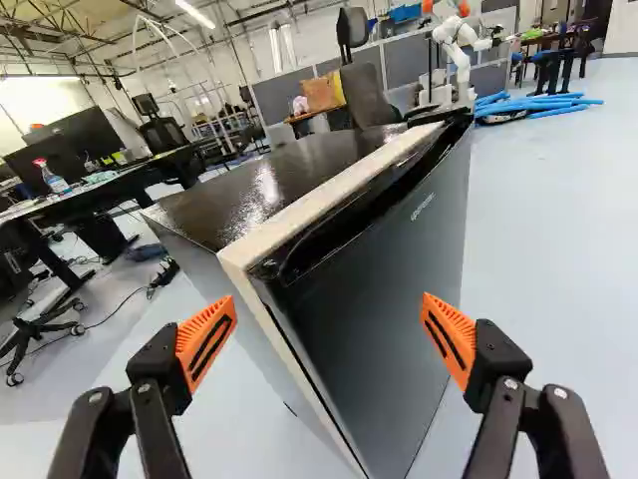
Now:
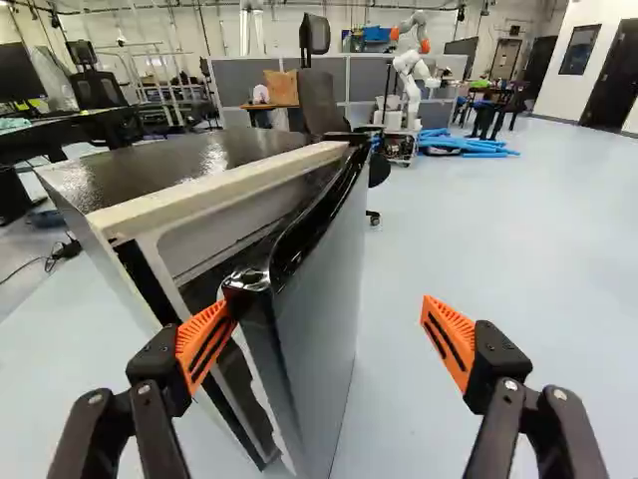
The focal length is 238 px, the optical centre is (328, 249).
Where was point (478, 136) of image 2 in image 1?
[544, 91]
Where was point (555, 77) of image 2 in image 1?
[625, 7]
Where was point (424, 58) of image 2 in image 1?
[466, 21]
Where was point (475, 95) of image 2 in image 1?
[528, 48]
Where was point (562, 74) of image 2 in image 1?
[632, 2]
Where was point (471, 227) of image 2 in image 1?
[565, 197]
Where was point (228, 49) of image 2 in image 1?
[262, 72]
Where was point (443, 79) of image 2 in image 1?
[494, 37]
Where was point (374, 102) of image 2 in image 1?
[416, 82]
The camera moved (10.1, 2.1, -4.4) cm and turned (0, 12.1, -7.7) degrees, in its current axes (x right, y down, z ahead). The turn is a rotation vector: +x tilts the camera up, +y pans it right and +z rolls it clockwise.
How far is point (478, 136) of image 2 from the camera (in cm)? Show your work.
In image 1: (544, 91)
Lens distortion: too large to triangulate
Depth: about 390.5 cm
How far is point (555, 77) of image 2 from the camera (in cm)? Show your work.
In image 1: (625, 7)
Lens distortion: too large to triangulate
Depth: about 541.4 cm
